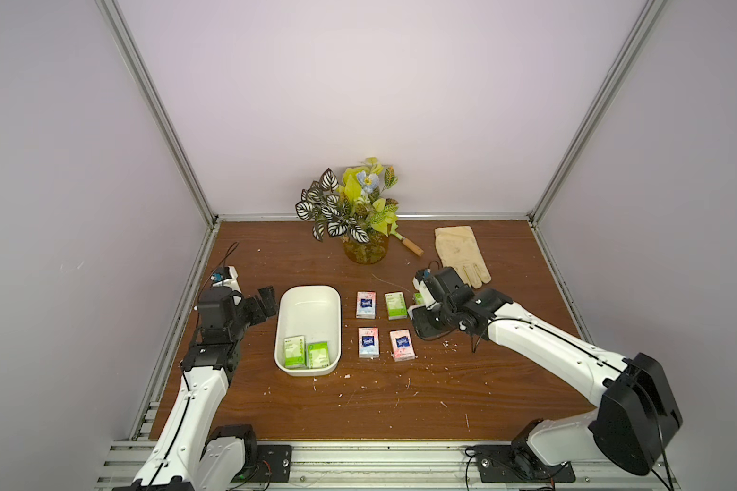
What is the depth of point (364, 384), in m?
0.858
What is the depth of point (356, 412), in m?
0.822
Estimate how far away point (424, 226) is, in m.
1.204
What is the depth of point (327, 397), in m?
0.846
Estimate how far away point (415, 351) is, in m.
0.903
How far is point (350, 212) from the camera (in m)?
0.942
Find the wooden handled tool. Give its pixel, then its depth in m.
(413, 248), 1.128 m
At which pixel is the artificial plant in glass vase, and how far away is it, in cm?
(355, 207), 94.5 cm
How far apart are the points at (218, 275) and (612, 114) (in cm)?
107.5
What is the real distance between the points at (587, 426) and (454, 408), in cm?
36.3
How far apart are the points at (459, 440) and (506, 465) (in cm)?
10.3
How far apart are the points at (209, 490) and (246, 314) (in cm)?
31.1
